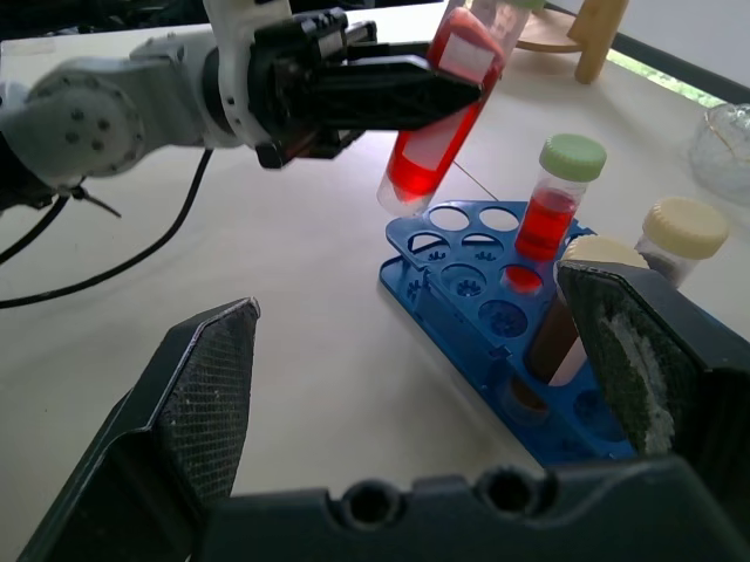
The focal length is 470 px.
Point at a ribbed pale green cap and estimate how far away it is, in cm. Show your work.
Location: (571, 157)
Edge pixels: (544, 147), (603, 167)
Span in the image = √((603 - 544)² + (167 - 147)²) = 62 px
Actual span ≈ 3.2 cm
Depth = focal length × actual span / span in the image = 470 × 3.2 / 62 = 24.3 cm
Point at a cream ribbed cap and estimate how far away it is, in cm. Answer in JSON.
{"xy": [686, 227], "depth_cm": 20.5}
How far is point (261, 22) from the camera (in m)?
0.204
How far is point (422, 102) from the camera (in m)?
0.199
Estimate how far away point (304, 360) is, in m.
0.278
